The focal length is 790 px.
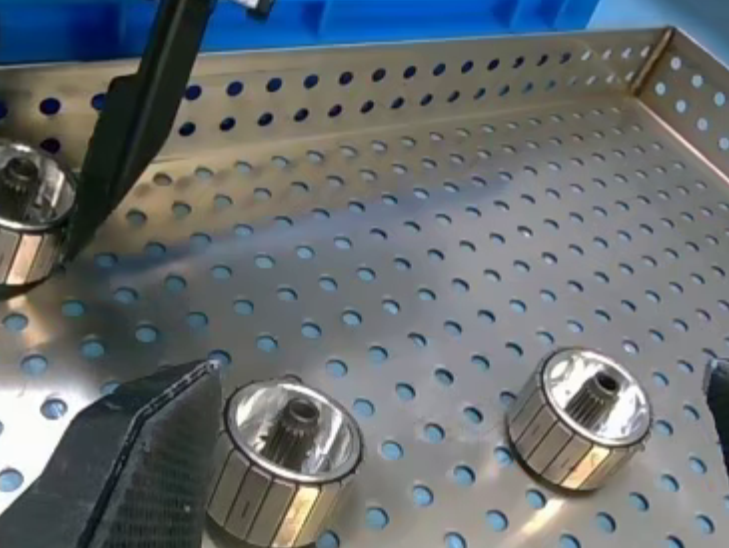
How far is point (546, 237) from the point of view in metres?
0.304

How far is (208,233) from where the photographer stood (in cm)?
25.0

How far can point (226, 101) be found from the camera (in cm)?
26.3

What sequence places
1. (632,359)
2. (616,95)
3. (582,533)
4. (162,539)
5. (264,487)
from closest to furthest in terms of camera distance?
1. (162,539)
2. (264,487)
3. (582,533)
4. (632,359)
5. (616,95)

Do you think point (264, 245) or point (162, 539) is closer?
point (162, 539)

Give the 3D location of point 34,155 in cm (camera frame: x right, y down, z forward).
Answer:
(-8.9, -3.2, 21.3)

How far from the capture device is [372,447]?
0.696ft

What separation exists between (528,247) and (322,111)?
9.2cm

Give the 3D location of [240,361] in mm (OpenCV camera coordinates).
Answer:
(-35, 24, 219)

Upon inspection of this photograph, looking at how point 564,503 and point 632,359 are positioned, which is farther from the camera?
point 632,359

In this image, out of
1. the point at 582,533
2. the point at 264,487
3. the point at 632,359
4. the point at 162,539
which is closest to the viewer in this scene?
the point at 162,539

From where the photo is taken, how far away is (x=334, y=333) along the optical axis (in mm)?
237

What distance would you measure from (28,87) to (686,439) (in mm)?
226

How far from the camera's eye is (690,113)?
39.5 centimetres

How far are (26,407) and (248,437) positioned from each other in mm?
57

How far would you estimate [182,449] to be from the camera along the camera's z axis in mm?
86

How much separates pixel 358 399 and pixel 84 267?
0.285 feet

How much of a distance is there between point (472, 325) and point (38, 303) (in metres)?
0.132

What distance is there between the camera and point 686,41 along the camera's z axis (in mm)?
386

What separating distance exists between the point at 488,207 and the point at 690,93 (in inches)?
6.21

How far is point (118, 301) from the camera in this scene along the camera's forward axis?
0.725 ft

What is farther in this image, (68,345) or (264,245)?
(264,245)

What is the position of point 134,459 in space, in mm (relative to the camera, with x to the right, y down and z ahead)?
(-21, 17, 72)
